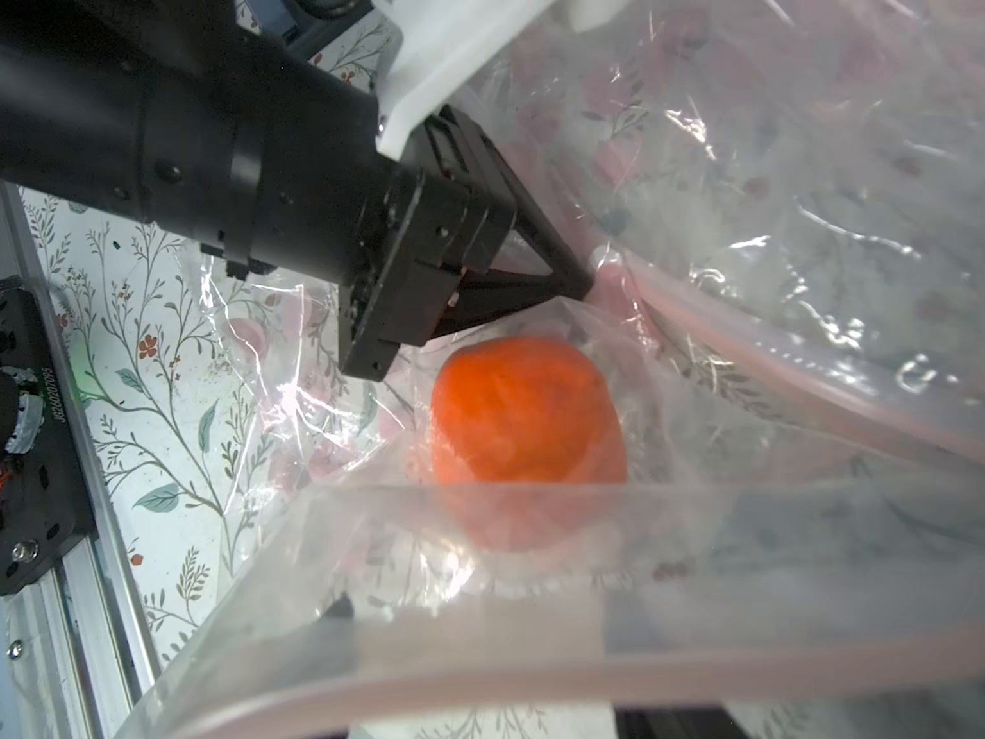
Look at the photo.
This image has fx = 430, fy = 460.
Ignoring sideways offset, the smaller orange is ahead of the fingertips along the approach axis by 6.9 cm.
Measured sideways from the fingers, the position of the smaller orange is 0.5 cm to the right.
